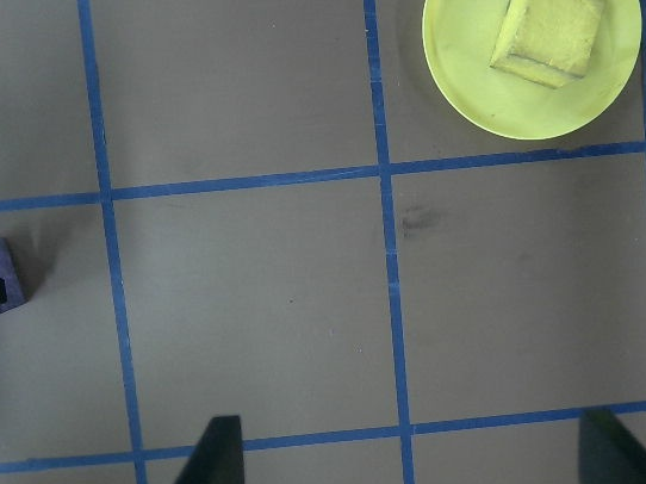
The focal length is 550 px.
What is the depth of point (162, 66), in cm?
47.1
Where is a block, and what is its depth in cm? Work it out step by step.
Location: (551, 22)
Edges: (505, 19), (592, 49)
Size in pixels = √((592 − 505)² + (49 − 19)²) = 92 px
True size ≈ 7.3 cm
Distance from the camera = focal length × true size ÷ size in pixels = 550 × 7.3 ÷ 92 = 43.6 cm
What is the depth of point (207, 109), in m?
0.476
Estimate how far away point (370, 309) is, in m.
0.497
